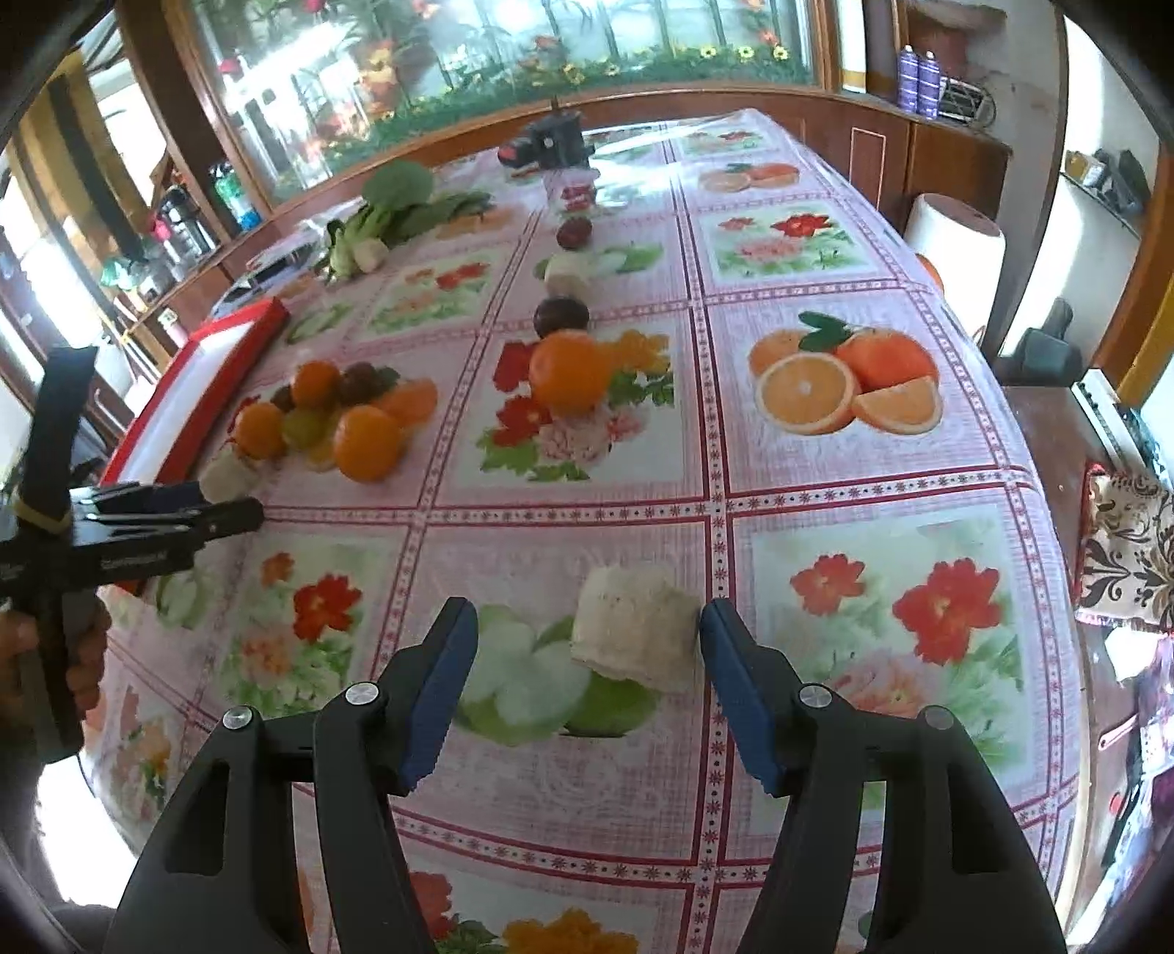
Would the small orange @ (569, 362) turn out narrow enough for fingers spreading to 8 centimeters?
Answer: yes
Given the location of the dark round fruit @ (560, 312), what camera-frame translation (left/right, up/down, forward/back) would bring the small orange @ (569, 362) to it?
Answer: left by 0.6 centimeters, up by 3.7 centimeters, forward by 3.5 centimeters
